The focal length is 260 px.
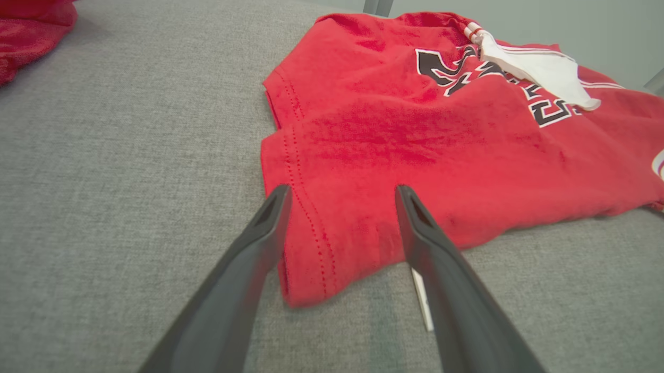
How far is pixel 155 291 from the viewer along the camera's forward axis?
3.87 inches

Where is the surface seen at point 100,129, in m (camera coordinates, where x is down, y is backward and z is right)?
(-0.030, -0.130, -0.119)

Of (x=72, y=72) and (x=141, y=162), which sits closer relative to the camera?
(x=141, y=162)

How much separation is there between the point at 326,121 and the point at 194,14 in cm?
17.8

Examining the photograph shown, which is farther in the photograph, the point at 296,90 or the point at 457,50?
the point at 457,50

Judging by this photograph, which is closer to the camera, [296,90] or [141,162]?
[141,162]

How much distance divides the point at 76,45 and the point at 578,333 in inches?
13.34

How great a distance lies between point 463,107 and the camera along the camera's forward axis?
16.0 cm

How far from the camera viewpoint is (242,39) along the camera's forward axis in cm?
20.3

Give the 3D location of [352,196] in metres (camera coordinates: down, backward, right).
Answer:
(0.005, -0.131, 0.011)

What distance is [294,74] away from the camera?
0.535ft

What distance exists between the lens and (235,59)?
0.184 m

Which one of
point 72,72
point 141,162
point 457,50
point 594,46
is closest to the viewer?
point 141,162

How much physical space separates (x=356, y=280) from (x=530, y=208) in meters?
0.109

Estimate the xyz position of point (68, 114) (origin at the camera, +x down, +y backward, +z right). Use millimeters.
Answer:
(-38, -131, -140)

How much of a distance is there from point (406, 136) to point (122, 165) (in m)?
0.149

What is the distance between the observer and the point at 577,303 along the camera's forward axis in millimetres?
127

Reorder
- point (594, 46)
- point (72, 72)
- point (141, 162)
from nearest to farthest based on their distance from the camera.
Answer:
point (141, 162), point (72, 72), point (594, 46)

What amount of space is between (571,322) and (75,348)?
0.209 metres

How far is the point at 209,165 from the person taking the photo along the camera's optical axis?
0.130m

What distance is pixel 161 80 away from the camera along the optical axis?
0.514ft

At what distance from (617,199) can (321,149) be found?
0.652 ft

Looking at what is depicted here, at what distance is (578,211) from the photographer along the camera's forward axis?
15.2 centimetres
